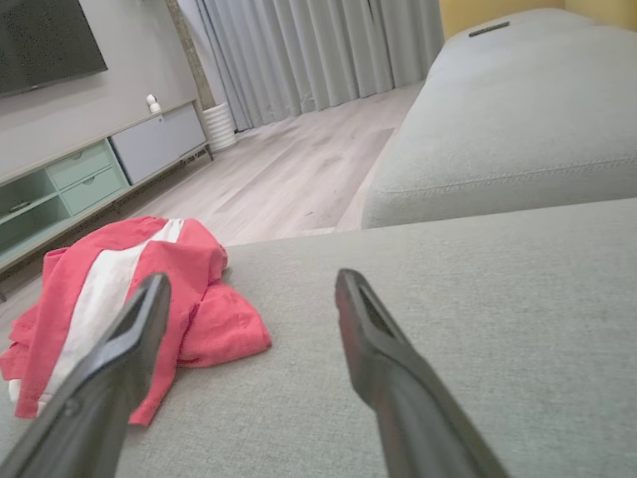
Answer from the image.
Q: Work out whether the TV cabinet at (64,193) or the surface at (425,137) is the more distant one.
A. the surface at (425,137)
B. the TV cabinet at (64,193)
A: B
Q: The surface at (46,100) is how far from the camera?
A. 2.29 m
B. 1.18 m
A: A
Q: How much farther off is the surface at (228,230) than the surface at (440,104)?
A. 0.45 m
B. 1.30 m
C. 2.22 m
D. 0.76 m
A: D
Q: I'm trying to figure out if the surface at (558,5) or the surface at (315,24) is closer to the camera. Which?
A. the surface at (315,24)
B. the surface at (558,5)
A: B
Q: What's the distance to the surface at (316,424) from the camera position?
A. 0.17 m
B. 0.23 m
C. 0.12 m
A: B
